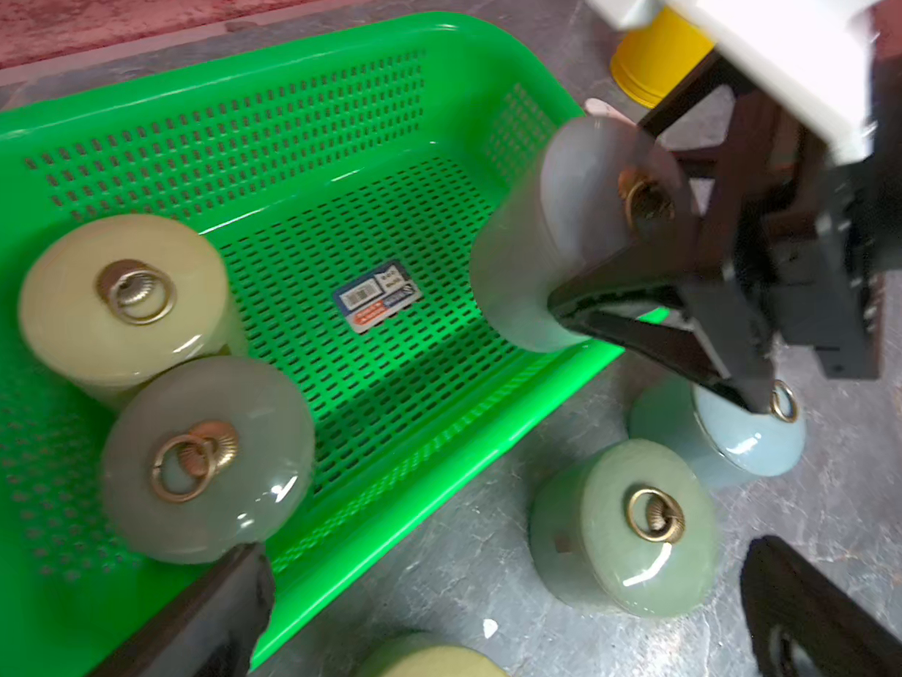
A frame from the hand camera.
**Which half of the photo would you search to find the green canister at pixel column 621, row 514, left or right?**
right

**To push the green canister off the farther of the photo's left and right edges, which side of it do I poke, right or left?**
right

